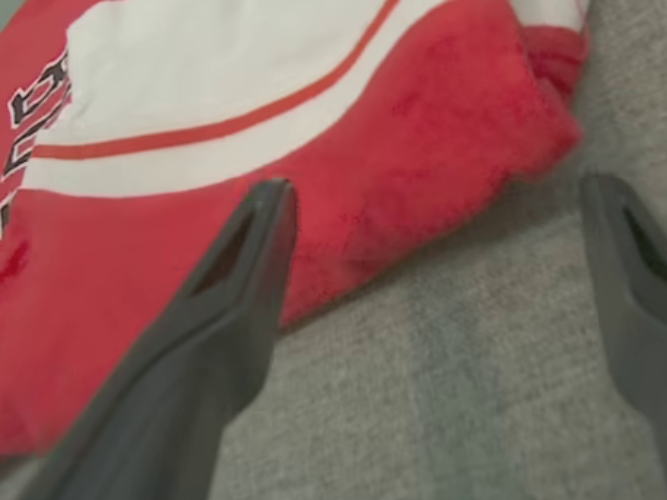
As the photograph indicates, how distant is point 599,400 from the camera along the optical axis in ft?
0.296

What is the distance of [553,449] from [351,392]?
0.115 feet

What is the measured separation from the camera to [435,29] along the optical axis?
0.337ft

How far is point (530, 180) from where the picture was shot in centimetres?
10.4

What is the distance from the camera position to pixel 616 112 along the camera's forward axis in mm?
97

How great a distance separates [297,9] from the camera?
13.9cm

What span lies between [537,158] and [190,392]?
52mm

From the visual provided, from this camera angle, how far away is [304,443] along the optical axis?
12.1 centimetres

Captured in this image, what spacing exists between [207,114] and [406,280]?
0.199ft

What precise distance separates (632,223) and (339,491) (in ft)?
0.196

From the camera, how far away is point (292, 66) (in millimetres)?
135

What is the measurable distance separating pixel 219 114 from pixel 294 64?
0.022 metres

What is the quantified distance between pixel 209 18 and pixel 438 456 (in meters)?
0.107

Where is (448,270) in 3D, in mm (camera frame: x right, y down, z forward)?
(18, 3, 111)

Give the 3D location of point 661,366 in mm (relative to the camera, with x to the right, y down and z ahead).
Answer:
(34, 12, 73)

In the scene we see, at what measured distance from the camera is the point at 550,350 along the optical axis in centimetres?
9.6

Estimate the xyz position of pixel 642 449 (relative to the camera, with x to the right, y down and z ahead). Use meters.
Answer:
(0.037, 0.024, 0.085)

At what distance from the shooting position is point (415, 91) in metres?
0.106
